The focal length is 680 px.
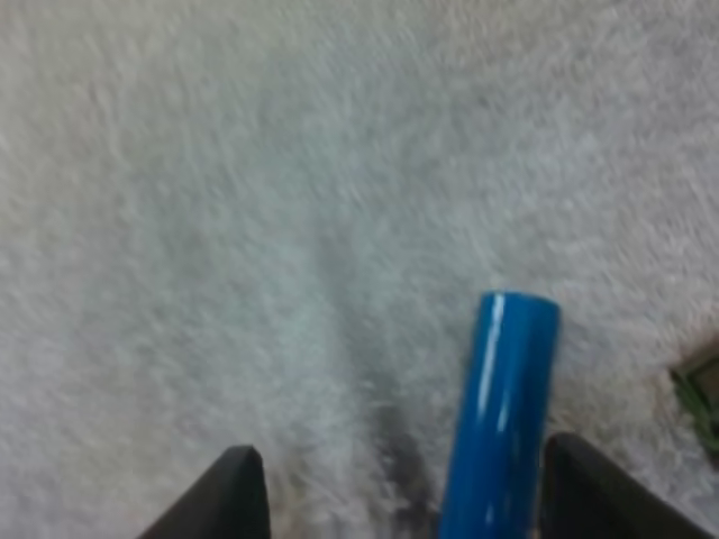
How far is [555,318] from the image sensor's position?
149 millimetres

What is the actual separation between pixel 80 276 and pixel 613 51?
0.159 meters

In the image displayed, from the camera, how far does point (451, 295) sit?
6.55 inches

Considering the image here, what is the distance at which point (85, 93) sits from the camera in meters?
0.221

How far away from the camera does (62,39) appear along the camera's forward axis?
0.231m

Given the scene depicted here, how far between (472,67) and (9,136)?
0.152m

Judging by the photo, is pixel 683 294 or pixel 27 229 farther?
pixel 27 229

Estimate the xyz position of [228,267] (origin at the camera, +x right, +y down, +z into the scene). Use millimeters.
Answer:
(-40, -4, 187)

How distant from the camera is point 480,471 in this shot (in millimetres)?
140

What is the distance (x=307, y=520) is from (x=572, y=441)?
0.084m

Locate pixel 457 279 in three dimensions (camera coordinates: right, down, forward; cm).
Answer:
(2.1, -0.1, 16.7)

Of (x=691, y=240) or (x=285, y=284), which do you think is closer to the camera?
(x=691, y=240)

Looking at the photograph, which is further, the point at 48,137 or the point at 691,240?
the point at 48,137

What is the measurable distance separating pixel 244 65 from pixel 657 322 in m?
0.136

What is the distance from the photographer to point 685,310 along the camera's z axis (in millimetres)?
151

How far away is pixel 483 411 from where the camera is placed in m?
0.143

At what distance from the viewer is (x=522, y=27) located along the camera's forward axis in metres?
0.182
